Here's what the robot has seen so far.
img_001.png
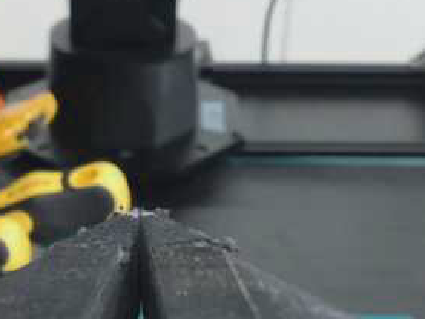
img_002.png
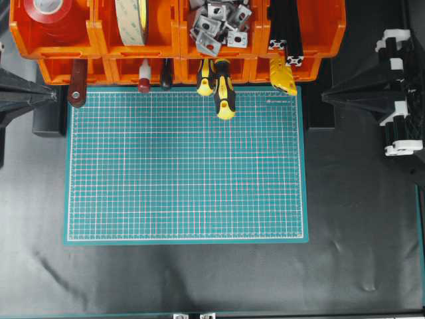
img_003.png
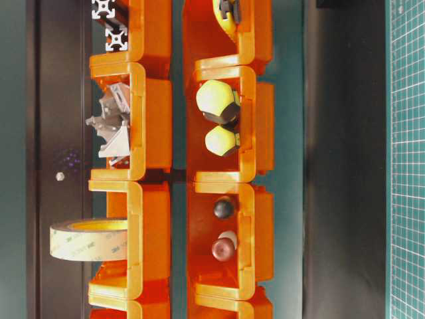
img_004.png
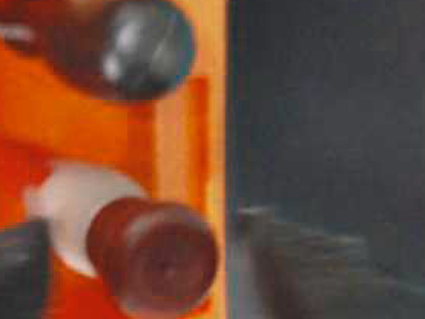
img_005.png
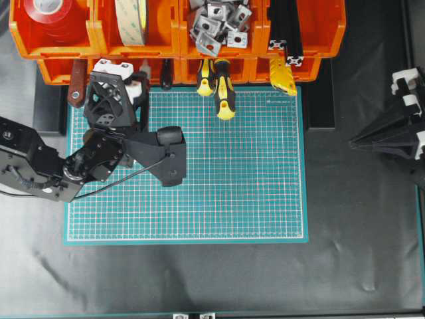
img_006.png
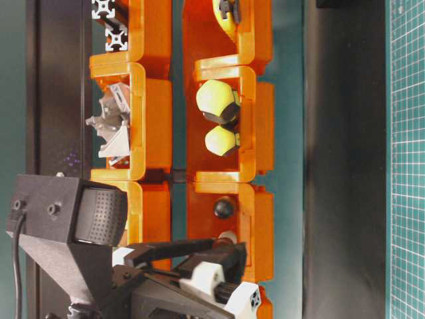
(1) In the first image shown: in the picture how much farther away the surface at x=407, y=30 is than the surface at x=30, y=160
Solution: Along the optical axis, the surface at x=407, y=30 is offset behind the surface at x=30, y=160 by 1014 millimeters.
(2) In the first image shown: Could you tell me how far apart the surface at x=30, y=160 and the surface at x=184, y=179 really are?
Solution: A string stretched from the surface at x=30, y=160 to the surface at x=184, y=179 would measure 119 millimeters.
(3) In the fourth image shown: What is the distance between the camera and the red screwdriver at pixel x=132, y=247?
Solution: Measured from the camera, the red screwdriver at pixel x=132, y=247 is 148 millimeters away.
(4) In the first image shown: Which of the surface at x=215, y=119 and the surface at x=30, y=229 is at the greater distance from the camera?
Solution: Looking at the surface at x=215, y=119 and the surface at x=30, y=229, the one further back is the surface at x=215, y=119.
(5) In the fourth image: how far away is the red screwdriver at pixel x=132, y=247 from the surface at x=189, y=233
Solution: A straight line from the surface at x=189, y=233 to the red screwdriver at pixel x=132, y=247 would be 9 millimeters long.
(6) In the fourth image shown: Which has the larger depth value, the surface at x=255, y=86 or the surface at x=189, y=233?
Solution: Seen from the camera, of the surface at x=255, y=86 and the surface at x=189, y=233 the further one is the surface at x=255, y=86.
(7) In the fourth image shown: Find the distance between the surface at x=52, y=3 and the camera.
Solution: The estimated depth of the surface at x=52, y=3 from the camera is 167 millimeters.
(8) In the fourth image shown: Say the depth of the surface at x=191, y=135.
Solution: The scene depth at the surface at x=191, y=135 is 184 millimeters.
